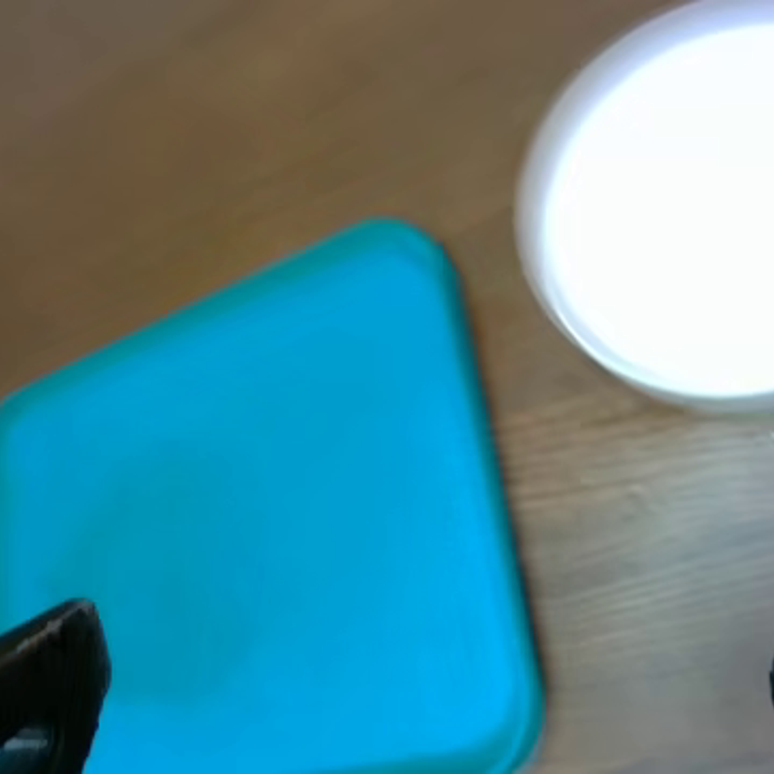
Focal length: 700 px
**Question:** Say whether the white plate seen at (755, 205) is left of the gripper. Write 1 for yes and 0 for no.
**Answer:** 0

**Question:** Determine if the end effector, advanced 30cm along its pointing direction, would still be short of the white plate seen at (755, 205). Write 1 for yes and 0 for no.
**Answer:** 0

